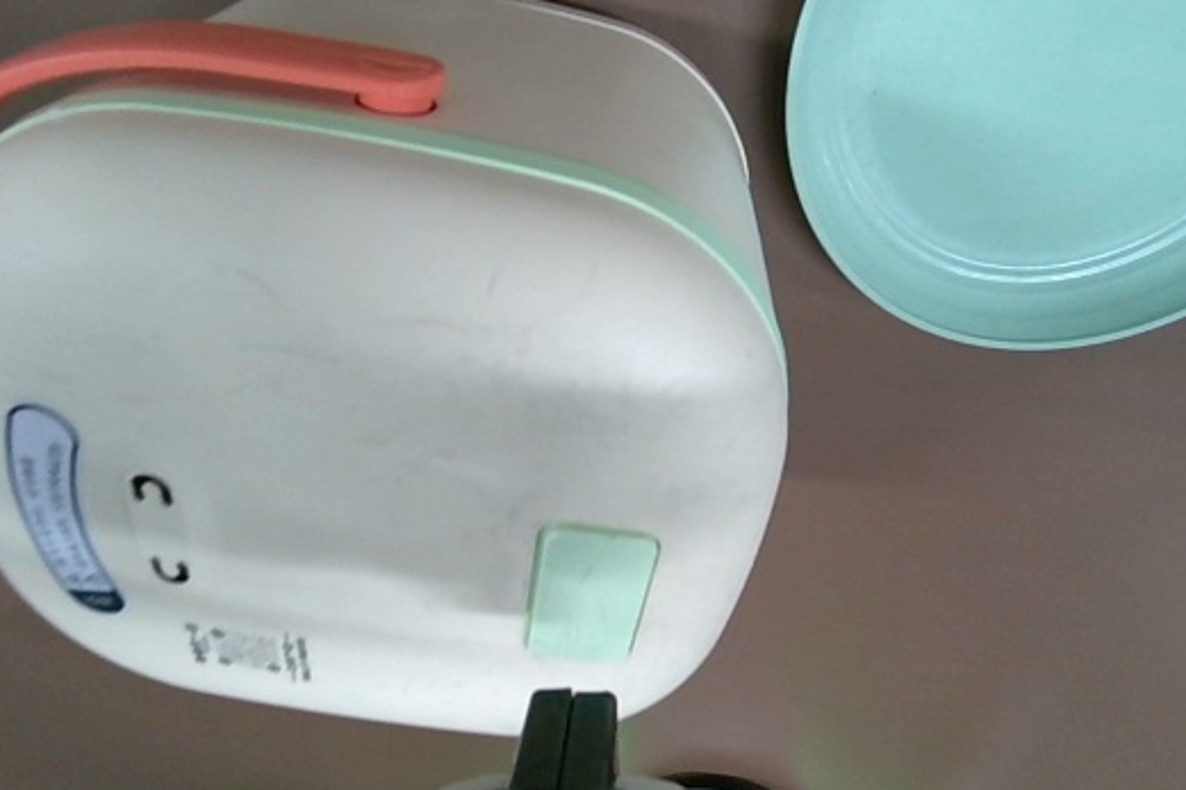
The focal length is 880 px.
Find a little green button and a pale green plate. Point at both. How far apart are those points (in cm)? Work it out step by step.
Little green button: pixel (593, 572), depth ≈ 18.7 cm
Pale green plate: pixel (1073, 76), depth ≈ 29.1 cm
Difference across the image ≈ 21.4 cm
Depth difference = 29.1 - 18.7 = 10.4 cm
Distance = √(difference across the image² + depth difference²) = √(21.4² + 10.4²) = 23.8 cm
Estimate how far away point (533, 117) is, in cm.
18.5
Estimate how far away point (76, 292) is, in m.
0.154
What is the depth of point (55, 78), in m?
0.172
